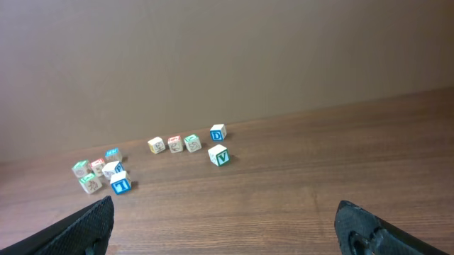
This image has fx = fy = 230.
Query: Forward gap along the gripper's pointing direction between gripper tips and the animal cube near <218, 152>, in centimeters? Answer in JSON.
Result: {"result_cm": 30.9}
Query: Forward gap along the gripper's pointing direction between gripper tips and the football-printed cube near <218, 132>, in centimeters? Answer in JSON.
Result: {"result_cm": 40.9}
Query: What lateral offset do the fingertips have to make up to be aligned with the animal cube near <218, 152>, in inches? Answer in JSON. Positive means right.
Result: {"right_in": -0.6}
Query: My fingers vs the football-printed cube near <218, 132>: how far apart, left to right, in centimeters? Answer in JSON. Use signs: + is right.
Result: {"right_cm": -1.9}
